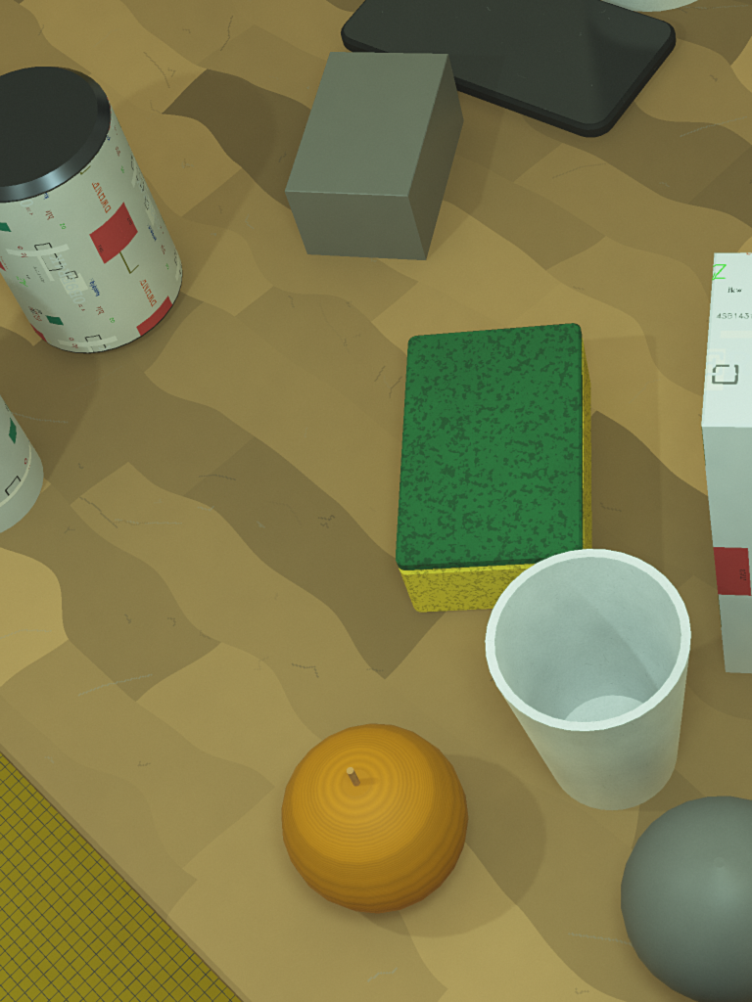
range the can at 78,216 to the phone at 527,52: 23.8 centimetres
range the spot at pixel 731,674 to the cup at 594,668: 5.3 centimetres
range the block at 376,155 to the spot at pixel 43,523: 21.2 centimetres
